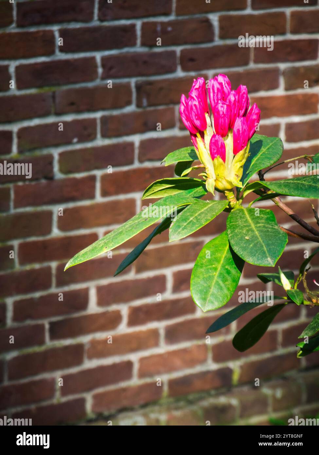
### Roughly how far is the green leaf near x=133, y=226 from the cluster of pink buds near x=220, y=129 in the actual scene?
11.0 centimeters

### Distance, the spot at pixel x=236, y=157 to the spot at pixel x=228, y=171?
1.4 centimeters

### So how far away from us is the green leaf near x=133, y=226 in this picture?
67.4 centimeters

### Tell me the distance from the viewpoint to the pink flower bud near x=186, y=115.
68.9 centimeters

### Compute the depth difference, the spot at pixel x=246, y=337 minus the cluster of pink buds near x=220, y=129.
18.2 centimeters

### Find the depth of the spot at pixel x=258, y=329.
85.0 centimeters

### Depth of the spot at pixel x=228, y=171 from the viewer?
69.3 centimeters

### What's the distance to the spot at pixel x=236, y=157 from the camera position?
68.8 centimeters

